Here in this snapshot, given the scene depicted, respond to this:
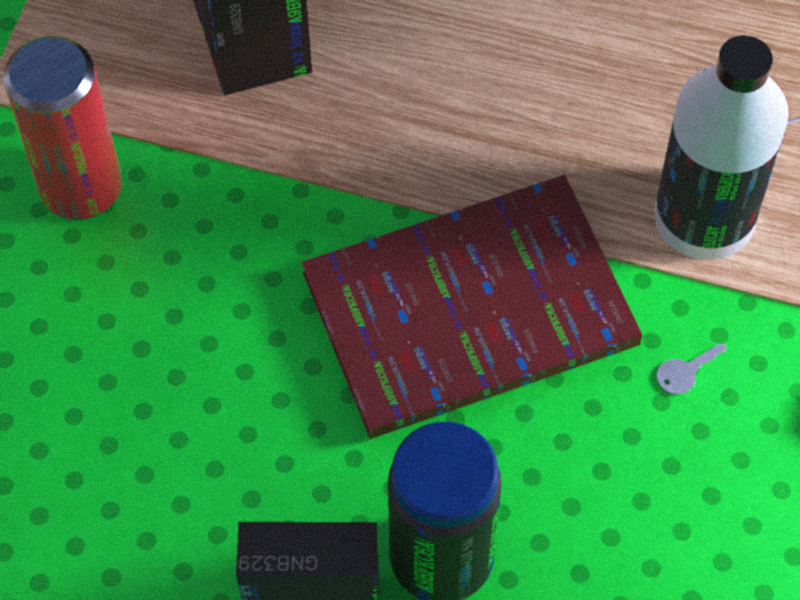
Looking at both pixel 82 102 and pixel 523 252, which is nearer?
pixel 82 102

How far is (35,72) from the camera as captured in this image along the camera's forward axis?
117.5 cm

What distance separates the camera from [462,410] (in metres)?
1.22

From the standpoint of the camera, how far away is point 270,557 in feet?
3.57

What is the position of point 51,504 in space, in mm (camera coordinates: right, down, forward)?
(-206, 121, 1195)

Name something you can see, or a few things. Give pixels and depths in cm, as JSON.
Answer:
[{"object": "jar", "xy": [443, 511], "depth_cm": 104.8}, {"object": "bottle", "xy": [721, 152], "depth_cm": 115.5}]

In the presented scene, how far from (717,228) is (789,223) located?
0.07 m

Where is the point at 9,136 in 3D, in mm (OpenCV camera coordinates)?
(-253, -106, 1313)

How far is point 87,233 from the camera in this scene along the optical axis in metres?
1.28

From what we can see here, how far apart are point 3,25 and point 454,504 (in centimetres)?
51.2

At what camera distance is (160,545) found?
118.3cm

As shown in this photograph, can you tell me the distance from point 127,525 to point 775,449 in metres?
0.39

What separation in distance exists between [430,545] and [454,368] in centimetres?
16.5

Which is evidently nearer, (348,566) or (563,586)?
(348,566)

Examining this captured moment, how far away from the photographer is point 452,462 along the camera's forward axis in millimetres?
1061

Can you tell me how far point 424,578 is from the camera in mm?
1126

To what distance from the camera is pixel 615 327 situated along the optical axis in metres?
1.23

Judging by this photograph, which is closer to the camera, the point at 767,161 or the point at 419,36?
the point at 767,161
